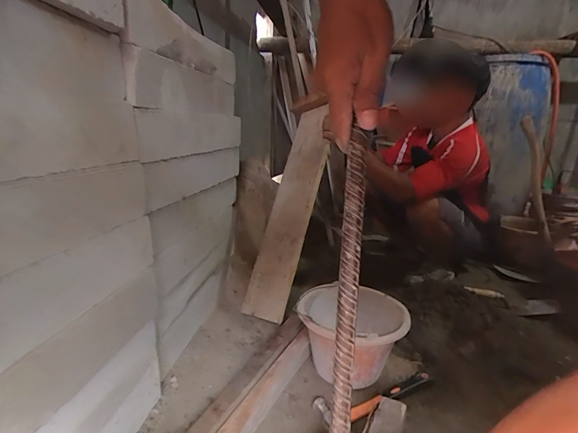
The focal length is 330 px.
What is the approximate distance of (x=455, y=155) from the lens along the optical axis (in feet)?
3.653

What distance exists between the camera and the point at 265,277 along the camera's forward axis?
1012 mm

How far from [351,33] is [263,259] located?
2.713 ft

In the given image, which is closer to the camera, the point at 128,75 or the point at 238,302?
the point at 128,75

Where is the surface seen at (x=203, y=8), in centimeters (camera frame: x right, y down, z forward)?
(-32.8, -79.6, 127.7)

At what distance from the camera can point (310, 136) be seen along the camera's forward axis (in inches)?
44.74

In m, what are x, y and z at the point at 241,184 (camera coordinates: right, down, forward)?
(-0.183, -0.123, 1.280)

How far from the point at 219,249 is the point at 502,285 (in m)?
1.134

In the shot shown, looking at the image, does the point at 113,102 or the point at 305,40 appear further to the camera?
the point at 305,40

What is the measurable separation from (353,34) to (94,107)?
38.1 cm

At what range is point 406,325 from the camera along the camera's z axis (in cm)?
73.2

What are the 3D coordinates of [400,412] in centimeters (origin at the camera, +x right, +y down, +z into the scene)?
(17.5, 30.9, 52.5)

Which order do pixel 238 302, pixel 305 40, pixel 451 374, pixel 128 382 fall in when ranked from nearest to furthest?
pixel 128 382
pixel 451 374
pixel 238 302
pixel 305 40

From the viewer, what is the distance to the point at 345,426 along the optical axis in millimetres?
315

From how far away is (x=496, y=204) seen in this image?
1.661 meters

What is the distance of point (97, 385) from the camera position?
0.506 m

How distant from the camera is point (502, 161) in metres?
1.615

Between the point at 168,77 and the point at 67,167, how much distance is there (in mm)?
329

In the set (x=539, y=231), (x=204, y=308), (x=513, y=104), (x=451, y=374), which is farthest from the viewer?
(x=513, y=104)

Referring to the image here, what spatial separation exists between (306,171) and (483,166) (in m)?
0.606

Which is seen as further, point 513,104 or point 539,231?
point 513,104

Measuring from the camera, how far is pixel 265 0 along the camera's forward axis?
1.328 metres

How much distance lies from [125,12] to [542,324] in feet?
4.456
